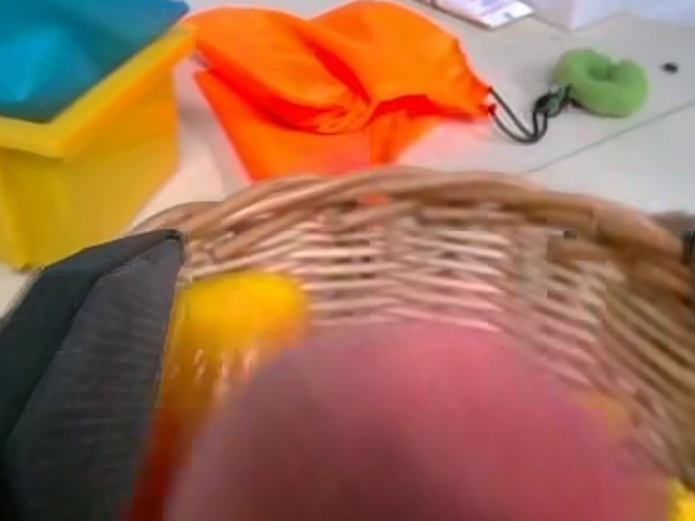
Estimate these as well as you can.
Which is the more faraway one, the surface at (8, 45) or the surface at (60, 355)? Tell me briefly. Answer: The surface at (8, 45), it's more distant.
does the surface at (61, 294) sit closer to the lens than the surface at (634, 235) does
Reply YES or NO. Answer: YES
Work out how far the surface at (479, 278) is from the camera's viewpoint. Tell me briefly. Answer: Somewhere near 8.8 in.
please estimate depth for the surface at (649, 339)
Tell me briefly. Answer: Maybe 7.7 in.
